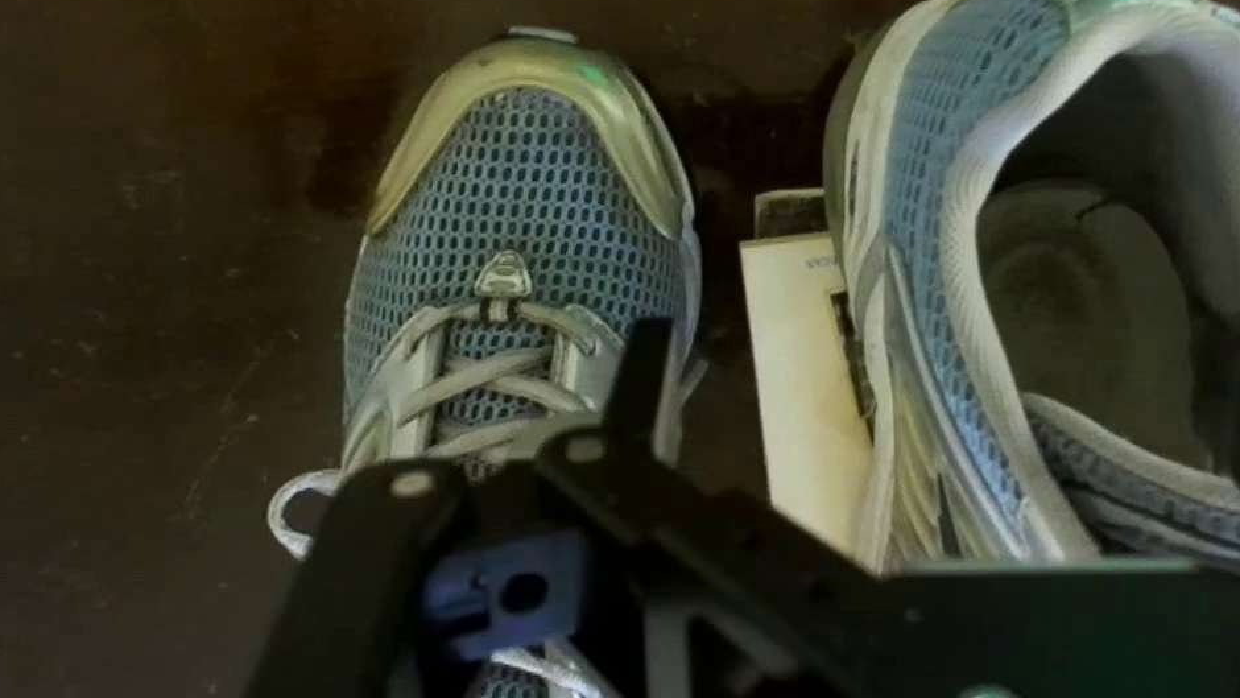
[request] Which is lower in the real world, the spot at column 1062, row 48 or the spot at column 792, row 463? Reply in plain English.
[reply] It's the spot at column 792, row 463.
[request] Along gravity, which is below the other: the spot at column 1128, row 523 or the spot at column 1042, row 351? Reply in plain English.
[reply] The spot at column 1042, row 351 is lower.
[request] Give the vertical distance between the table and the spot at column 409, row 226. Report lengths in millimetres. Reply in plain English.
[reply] It's 58 mm up.
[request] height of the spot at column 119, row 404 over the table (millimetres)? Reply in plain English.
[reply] Its height is 0 mm.
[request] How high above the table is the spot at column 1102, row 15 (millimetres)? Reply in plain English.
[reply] It's 147 mm up.
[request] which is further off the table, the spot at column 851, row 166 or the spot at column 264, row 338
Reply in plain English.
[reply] The spot at column 851, row 166 is higher.
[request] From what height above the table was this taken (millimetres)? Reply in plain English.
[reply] The camera is at 313 mm.
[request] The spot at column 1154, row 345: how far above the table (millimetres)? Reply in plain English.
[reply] It's 100 mm up.
